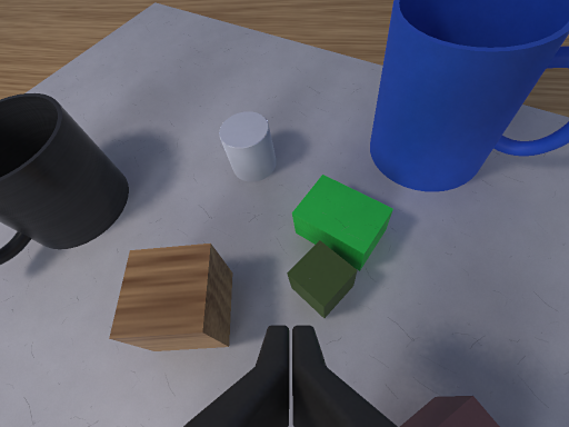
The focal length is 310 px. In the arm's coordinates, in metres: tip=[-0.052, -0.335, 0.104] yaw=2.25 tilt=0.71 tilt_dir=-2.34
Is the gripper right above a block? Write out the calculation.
Block: at (175, 299)
Going straight down, the gripper lands at: (306, 373)
Offset right in the image: about -0.065 m
Offset up in the image: about 0.031 m
Image right, in the arm's axes = (cos(yaw), sin(yaw)) = (cos(2.25), sin(2.25)) = (-0.628, 0.778)
Image up, in the arm's axes = (-sin(yaw), cos(yaw)) = (-0.778, -0.628)
Move = offset right * image right + offset up * image up = -0.065 * (-0.628, 0.778) + 0.031 * (-0.778, -0.628) = (0.017, -0.070) m
New position = tip + move = (-0.052, -0.335) + (0.017, -0.070) = (-0.035, -0.405) m
Length of the move = sqrt(0.017^2 + (-0.070)^2) = 0.072 m
Lined up (within 0.02 m)? 0.072 >= 0.02, so no
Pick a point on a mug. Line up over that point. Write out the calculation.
Mug: at (461, 86)
Going straight down, the gripper lands at: (306, 373)
Offset right in the image: about 0.085 m
Offset up in the image: about 0.123 m
Image right, in the arm's axes = (cos(yaw), sin(yaw)) = (cos(2.25), sin(2.25)) = (-0.628, 0.778)
Image up, in the arm's axes = (-sin(yaw), cos(yaw)) = (-0.778, -0.628)
Move = offset right * image right + offset up * image up = 0.085 * (-0.628, 0.778) + 0.123 * (-0.778, -0.628) = (-0.149, -0.011) m
New position = tip + move = (-0.052, -0.335) + (-0.149, -0.011) = (-0.201, -0.346) m
Length of the move = sqrt((-0.149)^2 + (-0.011)^2) = 0.149 m
Lined up to begin with (within 0.02 m)? 0.149 >= 0.02, so no
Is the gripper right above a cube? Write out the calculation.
Cube: at (321, 278)
Going straight down, the gripper lands at: (306, 373)
Offset right in the image: about 0.011 m
Offset up in the image: about 0.047 m
Image right, in the arm's axes = (cos(yaw), sin(yaw)) = (cos(2.25), sin(2.25)) = (-0.628, 0.778)
Image up, in the arm's axes = (-sin(yaw), cos(yaw)) = (-0.778, -0.628)
Move = offset right * image right + offset up * image up = 0.011 * (-0.628, 0.778) + 0.047 * (-0.778, -0.628) = (-0.043, -0.021) m
New position = tip + move = (-0.052, -0.335) + (-0.043, -0.021) = (-0.095, -0.356) m
Length of the move = sqrt((-0.043)^2 + (-0.021)^2) = 0.048 m
Lined up (within 0.02 m)? 0.048 >= 0.02, so no
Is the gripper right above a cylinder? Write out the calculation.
Cylinder: at (248, 146)
Going straight down, the gripper lands at: (306, 373)
Offset right in the image: about -0.036 m
Offset up in the image: about 0.141 m
Image right, in the arm's axes = (cos(yaw), sin(yaw)) = (cos(2.25), sin(2.25)) = (-0.628, 0.778)
Image up, in the arm's axes = (-sin(yaw), cos(yaw)) = (-0.778, -0.628)
Move = offset right * image right + offset up * image up = -0.036 * (-0.628, 0.778) + 0.141 * (-0.778, -0.628) = (-0.087, -0.117) m
New position = tip + move = (-0.052, -0.335) + (-0.087, -0.117) = (-0.139, -0.452) m
Length of the move = sqrt((-0.087)^2 + (-0.117)^2) = 0.146 m
Lined up (within 0.02 m)? 0.146 >= 0.02, so no
